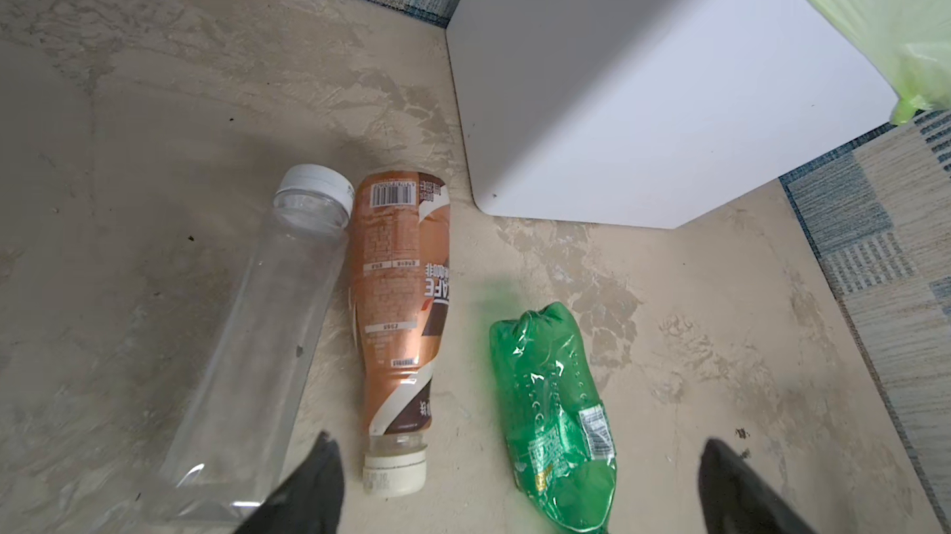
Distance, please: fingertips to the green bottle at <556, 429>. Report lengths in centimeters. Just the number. 19.5
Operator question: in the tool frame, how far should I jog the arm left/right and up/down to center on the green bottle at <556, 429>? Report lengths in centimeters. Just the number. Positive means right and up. (2.4, -14.8)
